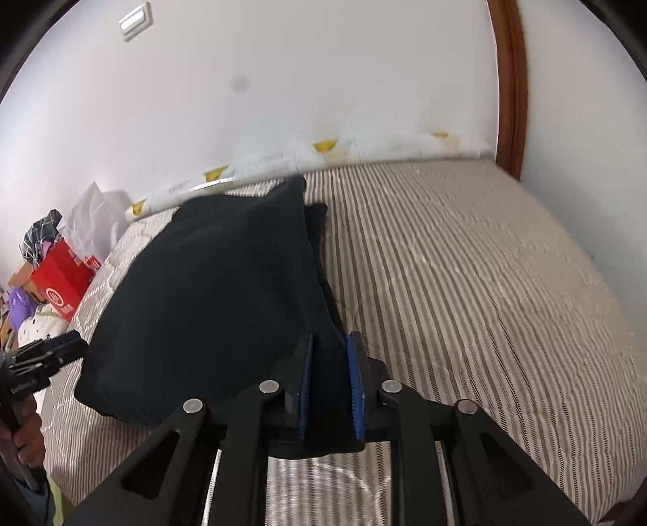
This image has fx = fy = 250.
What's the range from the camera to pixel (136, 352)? ~14.5 cm.
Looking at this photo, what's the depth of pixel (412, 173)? ~41.1 cm.
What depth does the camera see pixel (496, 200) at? ~32.5 cm.
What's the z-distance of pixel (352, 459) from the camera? ~13.8 cm.
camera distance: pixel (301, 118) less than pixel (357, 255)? No.
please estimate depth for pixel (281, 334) ~14.7 cm.
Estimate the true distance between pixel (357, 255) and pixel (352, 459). ~20.6 cm.
